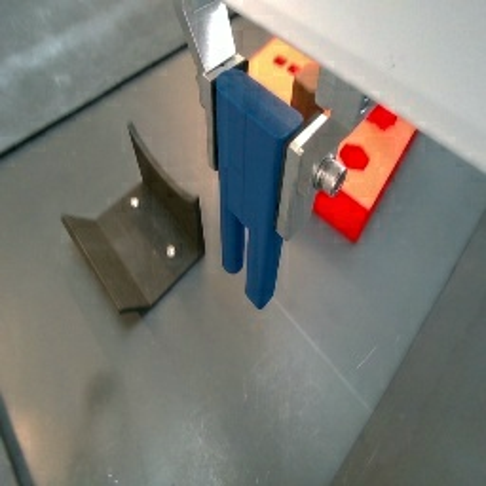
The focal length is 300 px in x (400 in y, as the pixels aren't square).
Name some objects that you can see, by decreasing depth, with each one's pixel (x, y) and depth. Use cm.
red orange block: [376, 149], 35.2 cm
dark metal bracket: [149, 238], 34.9 cm

